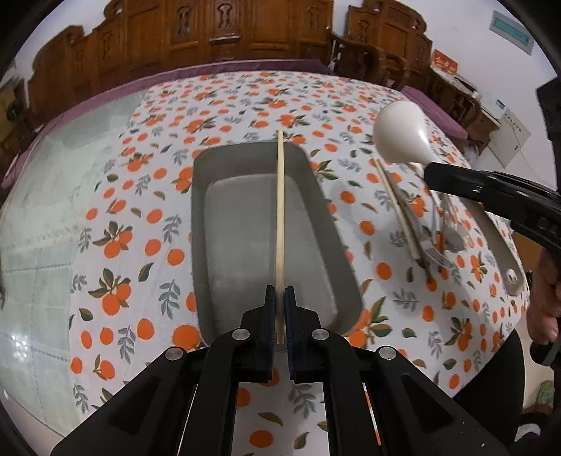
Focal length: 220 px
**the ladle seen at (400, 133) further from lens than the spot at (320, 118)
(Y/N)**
N

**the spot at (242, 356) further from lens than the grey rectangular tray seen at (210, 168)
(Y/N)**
N

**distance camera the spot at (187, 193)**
Its depth is about 25 cm.

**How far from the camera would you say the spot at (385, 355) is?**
It's roughly 6 cm from the lens.

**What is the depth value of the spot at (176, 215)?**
It's 23 cm away.

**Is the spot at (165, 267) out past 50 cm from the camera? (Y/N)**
N

